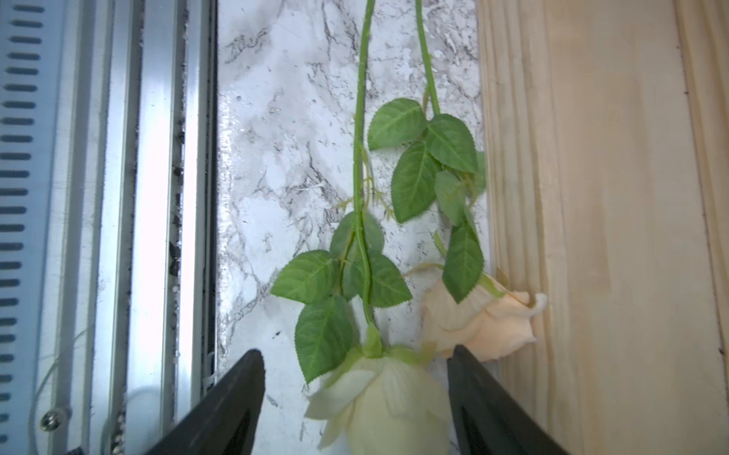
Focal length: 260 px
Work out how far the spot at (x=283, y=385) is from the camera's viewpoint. 18.0 cm
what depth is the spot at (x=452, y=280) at 16.7 cm
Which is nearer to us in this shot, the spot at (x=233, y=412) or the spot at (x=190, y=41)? the spot at (x=233, y=412)
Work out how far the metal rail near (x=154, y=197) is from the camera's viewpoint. 17.6 cm
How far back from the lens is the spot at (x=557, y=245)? 16.4 cm
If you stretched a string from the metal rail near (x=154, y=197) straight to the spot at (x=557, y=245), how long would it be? 27.1 cm
